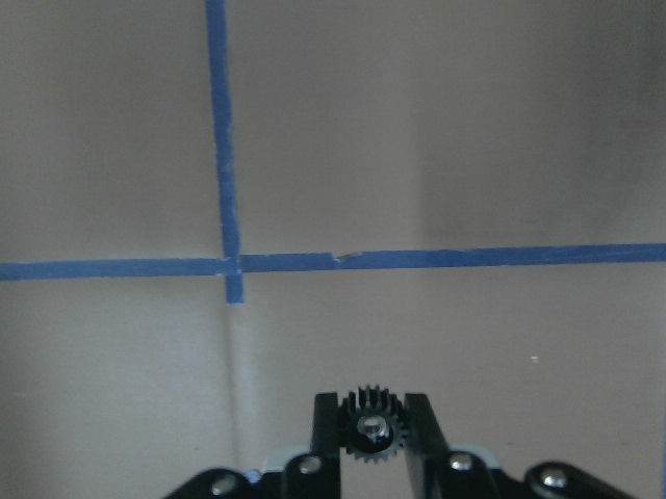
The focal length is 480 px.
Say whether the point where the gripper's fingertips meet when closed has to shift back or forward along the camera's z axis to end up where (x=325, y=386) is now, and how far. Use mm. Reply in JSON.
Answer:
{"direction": "forward", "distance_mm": 115}

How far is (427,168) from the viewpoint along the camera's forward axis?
0.256 meters

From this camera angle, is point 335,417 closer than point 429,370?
Yes

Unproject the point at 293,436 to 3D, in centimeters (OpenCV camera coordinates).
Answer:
(-2.4, 10.8, 28.0)

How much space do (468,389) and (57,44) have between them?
0.289 metres

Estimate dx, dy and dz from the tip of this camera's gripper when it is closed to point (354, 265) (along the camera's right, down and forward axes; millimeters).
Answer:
(-1, -49, 104)

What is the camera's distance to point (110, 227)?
26.4 cm

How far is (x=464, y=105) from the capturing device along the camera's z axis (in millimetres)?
251

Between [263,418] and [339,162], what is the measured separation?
15.2cm

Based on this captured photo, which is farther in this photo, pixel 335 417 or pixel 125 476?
pixel 125 476

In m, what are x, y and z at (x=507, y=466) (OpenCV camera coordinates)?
(0.100, 0.126, 0.280)

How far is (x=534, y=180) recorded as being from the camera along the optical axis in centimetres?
25.6

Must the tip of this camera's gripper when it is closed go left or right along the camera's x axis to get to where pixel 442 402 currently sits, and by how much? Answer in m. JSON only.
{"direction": "right", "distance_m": 0.049}

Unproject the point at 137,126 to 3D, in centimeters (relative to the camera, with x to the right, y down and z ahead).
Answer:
(-10.4, -6.5, 25.5)

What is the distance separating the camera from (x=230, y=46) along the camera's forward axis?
0.815 ft

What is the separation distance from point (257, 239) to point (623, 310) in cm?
20.5

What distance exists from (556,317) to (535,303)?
0.047 ft

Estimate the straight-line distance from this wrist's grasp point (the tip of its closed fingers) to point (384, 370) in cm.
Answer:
11.5

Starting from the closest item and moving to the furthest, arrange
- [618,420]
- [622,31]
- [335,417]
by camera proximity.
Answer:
[335,417]
[622,31]
[618,420]

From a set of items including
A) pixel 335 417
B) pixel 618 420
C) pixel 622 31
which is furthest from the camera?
pixel 618 420

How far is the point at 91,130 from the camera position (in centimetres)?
25.6

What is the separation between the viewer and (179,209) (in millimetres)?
262

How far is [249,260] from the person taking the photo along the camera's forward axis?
26.5 cm

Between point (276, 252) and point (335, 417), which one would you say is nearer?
point (335, 417)

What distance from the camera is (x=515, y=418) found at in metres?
0.276

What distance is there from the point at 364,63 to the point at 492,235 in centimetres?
11.3

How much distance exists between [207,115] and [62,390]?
0.179m
